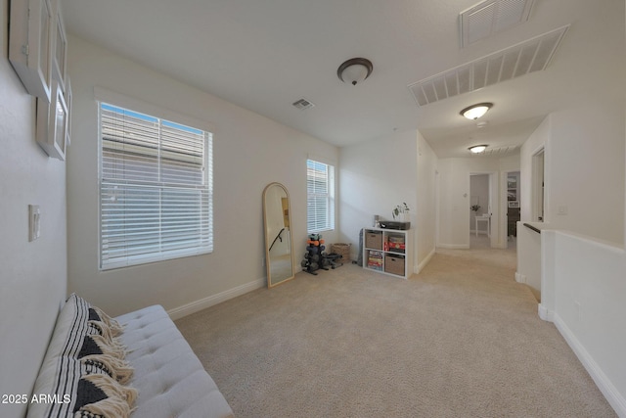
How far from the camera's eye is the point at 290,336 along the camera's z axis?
1.96 m

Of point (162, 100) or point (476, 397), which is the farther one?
point (162, 100)

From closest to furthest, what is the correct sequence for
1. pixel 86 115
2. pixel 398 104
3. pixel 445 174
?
1. pixel 86 115
2. pixel 398 104
3. pixel 445 174

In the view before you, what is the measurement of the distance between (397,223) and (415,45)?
2.51 m

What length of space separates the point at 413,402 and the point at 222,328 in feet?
5.59

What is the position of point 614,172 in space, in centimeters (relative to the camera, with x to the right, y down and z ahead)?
(357, -43, 248)

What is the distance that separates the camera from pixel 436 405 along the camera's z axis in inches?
50.9

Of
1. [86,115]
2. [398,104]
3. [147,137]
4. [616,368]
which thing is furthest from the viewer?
[398,104]

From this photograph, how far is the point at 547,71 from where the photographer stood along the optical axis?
2037mm

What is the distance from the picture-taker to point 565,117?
2.74m

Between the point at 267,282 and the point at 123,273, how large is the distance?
166cm

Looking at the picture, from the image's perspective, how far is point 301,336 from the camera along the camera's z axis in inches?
77.3

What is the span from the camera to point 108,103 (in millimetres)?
1843

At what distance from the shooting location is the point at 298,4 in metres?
1.40

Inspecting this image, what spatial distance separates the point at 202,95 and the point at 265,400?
9.69ft

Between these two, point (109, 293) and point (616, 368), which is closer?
point (616, 368)

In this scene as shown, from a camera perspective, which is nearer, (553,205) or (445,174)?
(553,205)

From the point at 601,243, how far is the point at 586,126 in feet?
7.01

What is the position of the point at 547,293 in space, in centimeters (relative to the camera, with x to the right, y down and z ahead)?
(246, 88, 220)

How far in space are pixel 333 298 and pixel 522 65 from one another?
3.09m

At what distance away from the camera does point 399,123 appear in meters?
3.35

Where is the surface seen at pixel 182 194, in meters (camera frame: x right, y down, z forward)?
(-1.46, -0.16, 2.34)

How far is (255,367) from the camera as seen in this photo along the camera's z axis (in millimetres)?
1595
